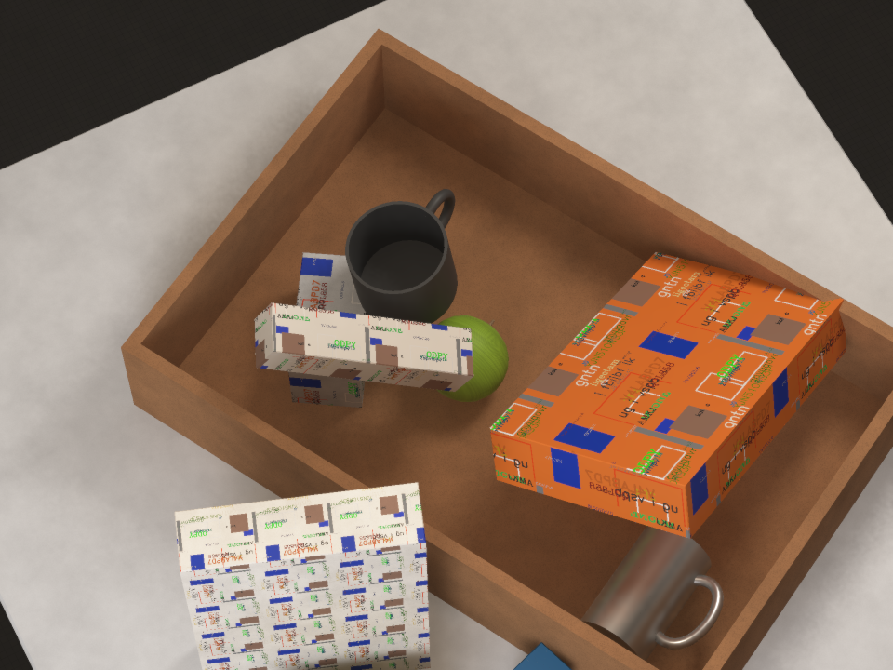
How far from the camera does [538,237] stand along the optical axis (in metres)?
2.889

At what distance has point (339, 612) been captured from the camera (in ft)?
8.380

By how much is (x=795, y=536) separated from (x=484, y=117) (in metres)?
0.507

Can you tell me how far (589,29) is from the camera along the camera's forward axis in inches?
117.87

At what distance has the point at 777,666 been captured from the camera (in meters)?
2.701

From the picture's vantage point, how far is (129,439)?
2.803 m

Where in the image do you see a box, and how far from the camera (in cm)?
(669, 394), 264.0 cm

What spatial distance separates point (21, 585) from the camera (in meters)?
2.740

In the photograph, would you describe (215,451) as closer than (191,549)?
No

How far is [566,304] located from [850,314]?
0.284m

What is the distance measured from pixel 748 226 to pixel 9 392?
71.0 centimetres

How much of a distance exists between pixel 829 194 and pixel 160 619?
75.3cm

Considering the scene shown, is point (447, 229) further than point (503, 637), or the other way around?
point (447, 229)

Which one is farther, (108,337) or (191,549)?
(108,337)

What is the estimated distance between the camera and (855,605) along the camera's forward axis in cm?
272.6

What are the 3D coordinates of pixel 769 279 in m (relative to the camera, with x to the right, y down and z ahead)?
(0.291, -0.050, 2.754)

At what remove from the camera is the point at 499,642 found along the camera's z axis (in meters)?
2.712

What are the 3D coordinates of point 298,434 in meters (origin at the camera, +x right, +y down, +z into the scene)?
(-0.136, 0.091, 2.800)
